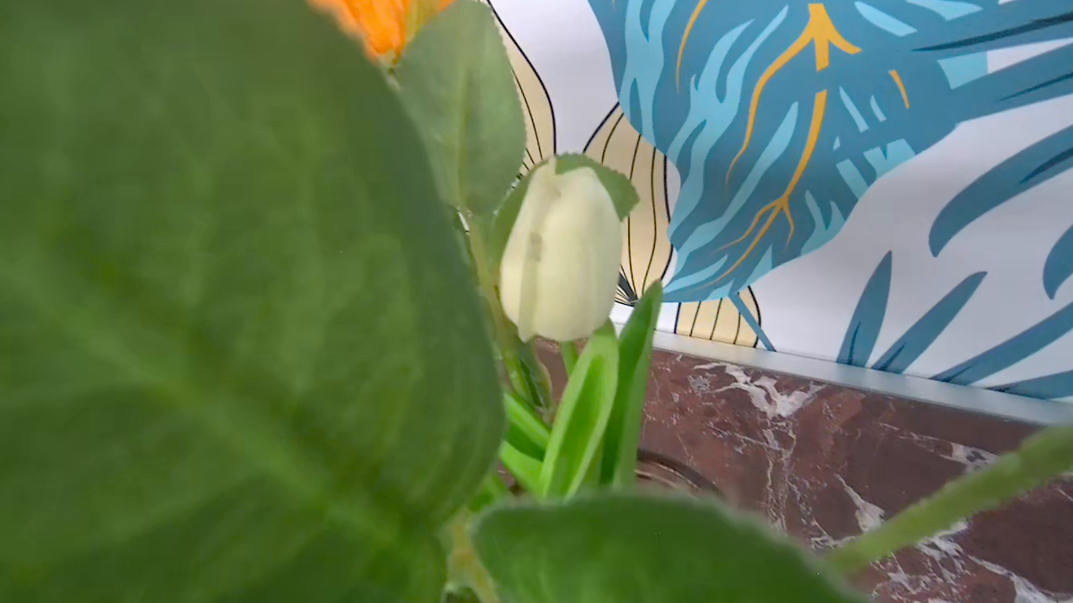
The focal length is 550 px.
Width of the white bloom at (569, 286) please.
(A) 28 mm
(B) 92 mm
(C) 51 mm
A
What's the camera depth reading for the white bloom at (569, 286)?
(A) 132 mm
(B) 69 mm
A
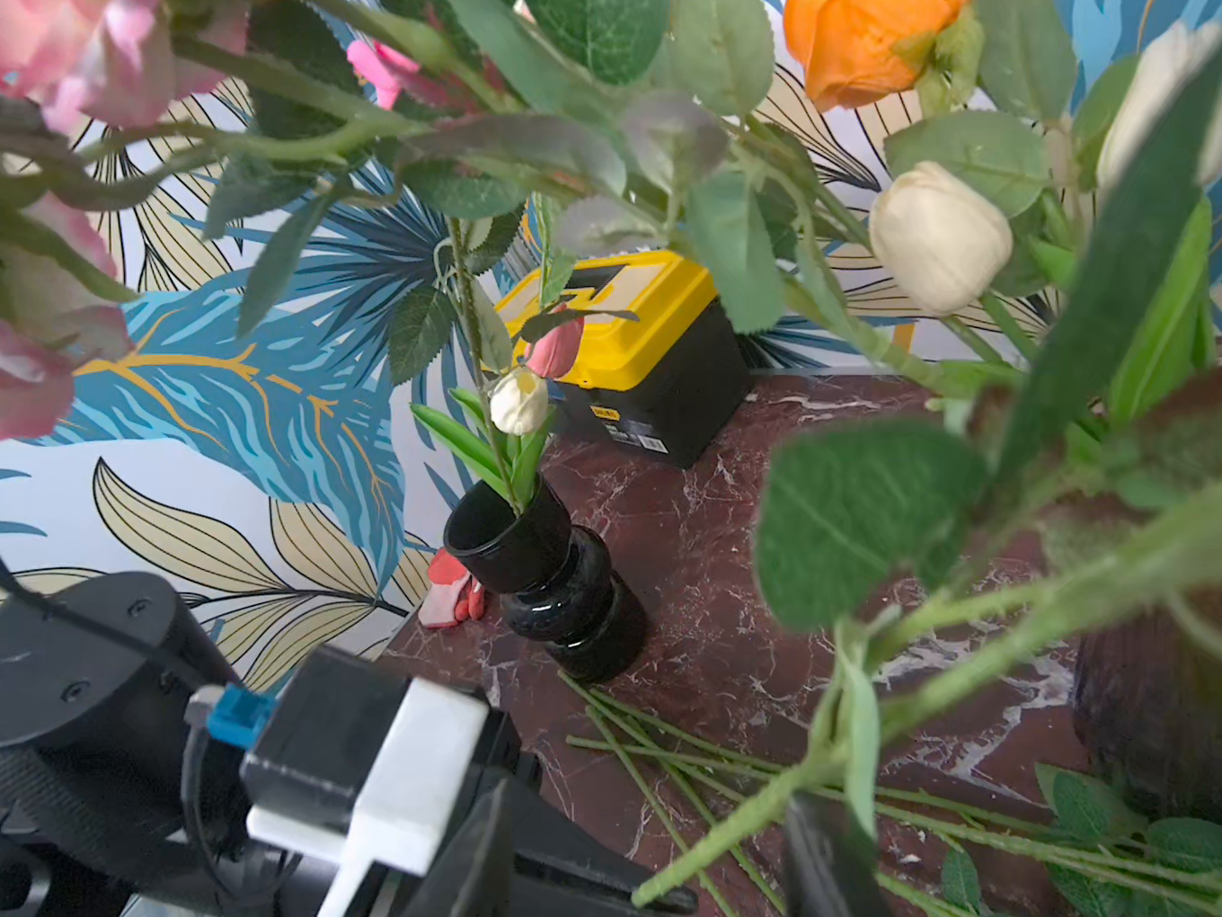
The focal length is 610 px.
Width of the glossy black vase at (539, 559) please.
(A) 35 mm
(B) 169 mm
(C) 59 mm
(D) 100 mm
D
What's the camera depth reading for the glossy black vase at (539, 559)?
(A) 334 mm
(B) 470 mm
B
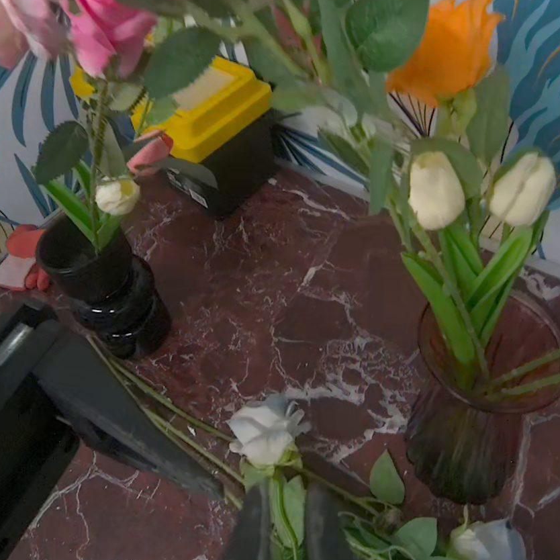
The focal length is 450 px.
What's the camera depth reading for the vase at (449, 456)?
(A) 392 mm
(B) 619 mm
A
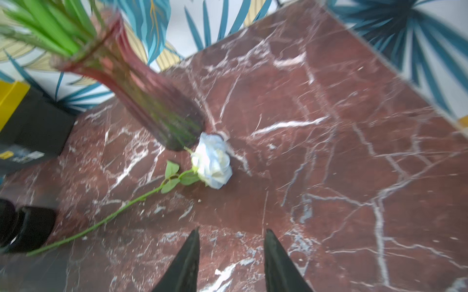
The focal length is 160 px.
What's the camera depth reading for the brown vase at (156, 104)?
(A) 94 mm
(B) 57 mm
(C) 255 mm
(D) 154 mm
C
